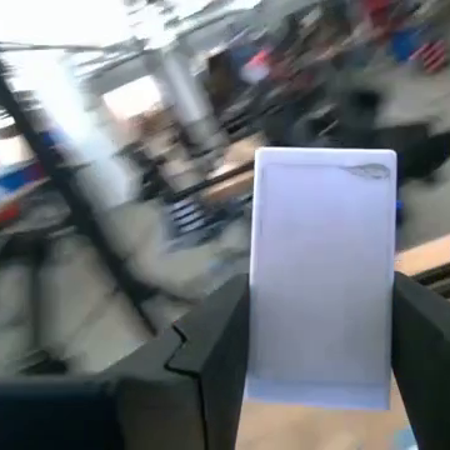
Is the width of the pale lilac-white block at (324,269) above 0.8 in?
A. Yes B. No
A.
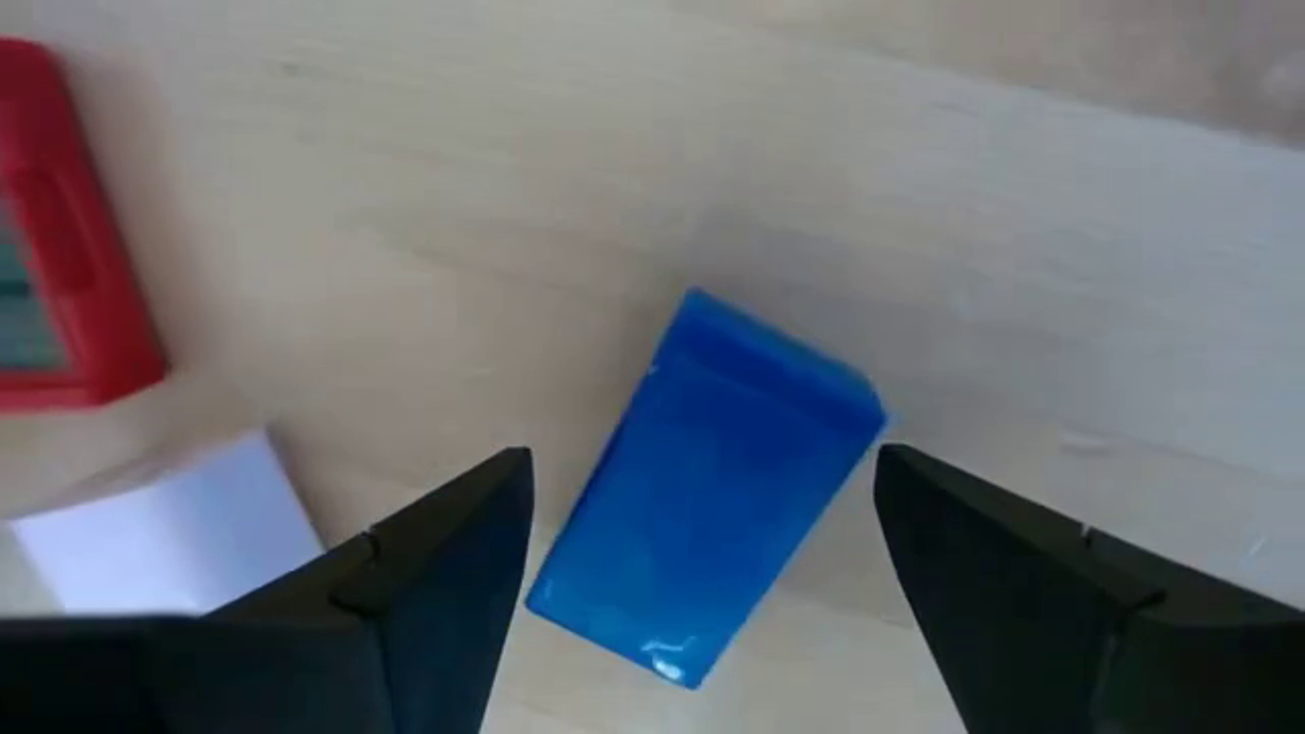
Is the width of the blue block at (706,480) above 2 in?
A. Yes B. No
B.
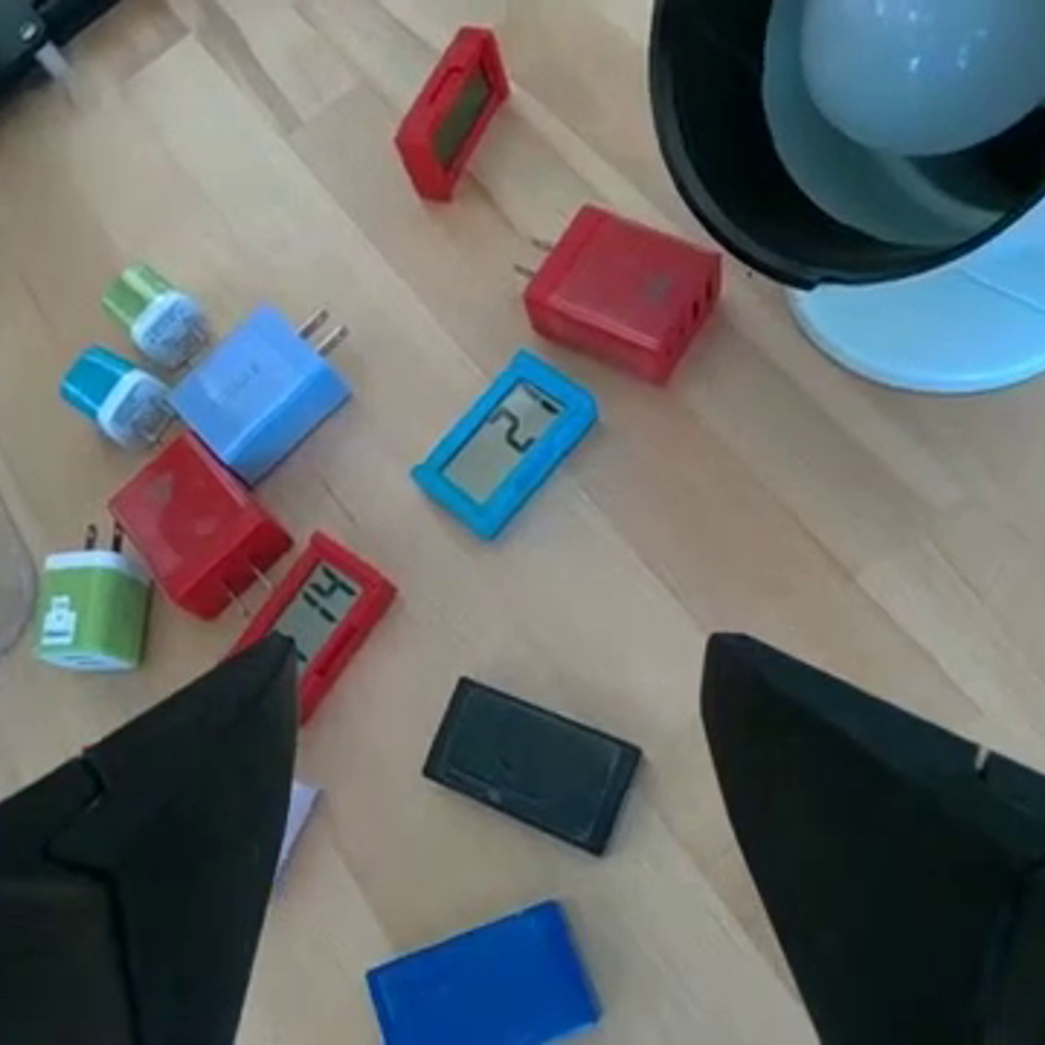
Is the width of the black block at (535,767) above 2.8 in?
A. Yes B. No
B.
